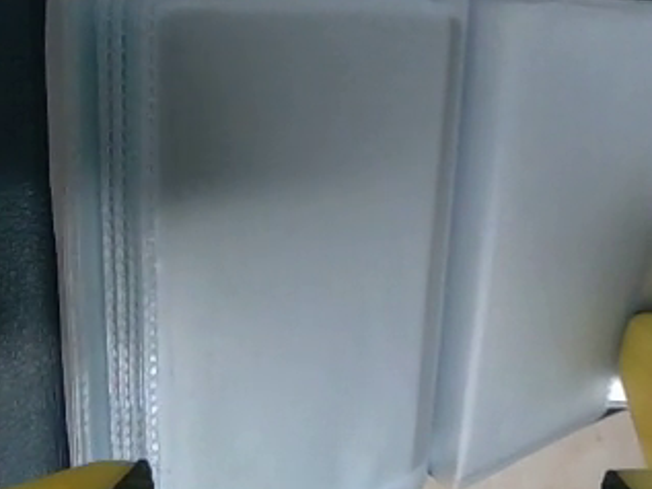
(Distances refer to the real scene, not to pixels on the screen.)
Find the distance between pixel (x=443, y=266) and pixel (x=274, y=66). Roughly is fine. Roughly 2 inches
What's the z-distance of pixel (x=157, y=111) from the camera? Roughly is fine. Roughly 4 inches
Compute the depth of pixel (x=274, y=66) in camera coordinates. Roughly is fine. Roughly 5 inches
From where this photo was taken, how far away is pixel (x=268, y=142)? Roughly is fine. Roughly 5 inches
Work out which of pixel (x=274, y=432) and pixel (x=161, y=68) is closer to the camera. Pixel (x=161, y=68)
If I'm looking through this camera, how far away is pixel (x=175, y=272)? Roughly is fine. Roughly 5 inches
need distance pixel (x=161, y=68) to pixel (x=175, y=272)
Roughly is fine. Roughly 1 inch
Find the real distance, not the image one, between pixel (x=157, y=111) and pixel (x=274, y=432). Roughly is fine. Roughly 2 inches
